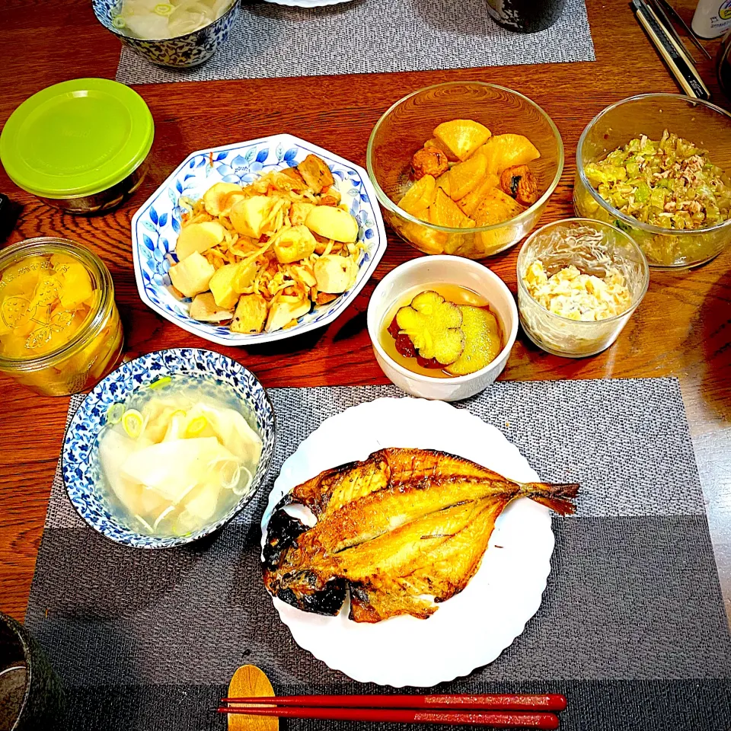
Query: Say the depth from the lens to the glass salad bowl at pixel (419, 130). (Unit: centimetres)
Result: Its depth is about 90.6 centimetres.
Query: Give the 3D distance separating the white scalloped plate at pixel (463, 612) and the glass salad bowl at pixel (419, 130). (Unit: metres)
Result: Roughly 0.394 metres.
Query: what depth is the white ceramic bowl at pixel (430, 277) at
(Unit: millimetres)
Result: The camera is 824 millimetres from the white ceramic bowl at pixel (430, 277).
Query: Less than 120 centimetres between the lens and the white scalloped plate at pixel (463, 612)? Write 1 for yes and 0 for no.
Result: 1
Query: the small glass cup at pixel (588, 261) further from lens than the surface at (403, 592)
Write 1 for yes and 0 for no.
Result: 1
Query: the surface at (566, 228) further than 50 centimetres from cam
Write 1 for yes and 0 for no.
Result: 1
